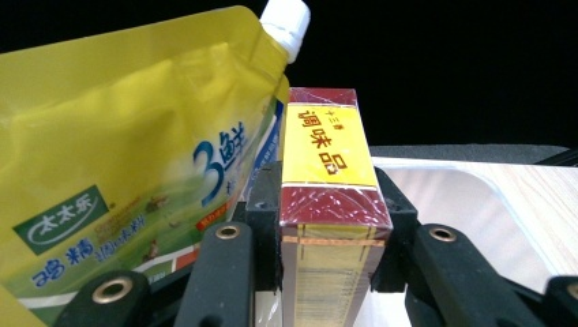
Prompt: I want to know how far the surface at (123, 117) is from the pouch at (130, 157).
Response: ~1 centimetre.

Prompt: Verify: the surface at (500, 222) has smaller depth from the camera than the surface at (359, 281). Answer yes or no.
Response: No.

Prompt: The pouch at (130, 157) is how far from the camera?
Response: ~8 centimetres.

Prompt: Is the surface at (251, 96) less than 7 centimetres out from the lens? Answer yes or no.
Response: No.

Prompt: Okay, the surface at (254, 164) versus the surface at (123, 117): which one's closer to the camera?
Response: The surface at (123, 117).

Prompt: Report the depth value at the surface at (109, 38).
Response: ~7 centimetres.

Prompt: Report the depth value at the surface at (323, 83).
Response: ~85 centimetres.

